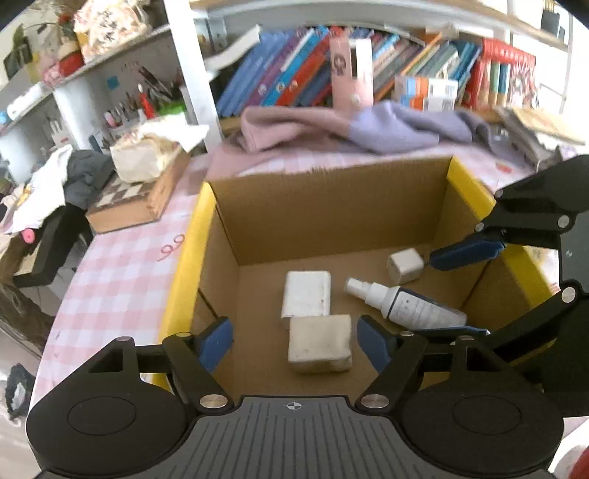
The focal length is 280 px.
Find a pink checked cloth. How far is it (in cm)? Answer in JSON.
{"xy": [121, 272], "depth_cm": 33.1}
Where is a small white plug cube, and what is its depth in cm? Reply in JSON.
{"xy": [404, 264], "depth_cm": 25.4}
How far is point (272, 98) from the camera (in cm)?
53.3
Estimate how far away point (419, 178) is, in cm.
23.1
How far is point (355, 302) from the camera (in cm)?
26.2
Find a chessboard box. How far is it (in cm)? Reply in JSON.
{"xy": [136, 199], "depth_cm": 36.6}
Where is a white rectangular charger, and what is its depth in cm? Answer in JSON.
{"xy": [306, 298], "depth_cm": 24.1}
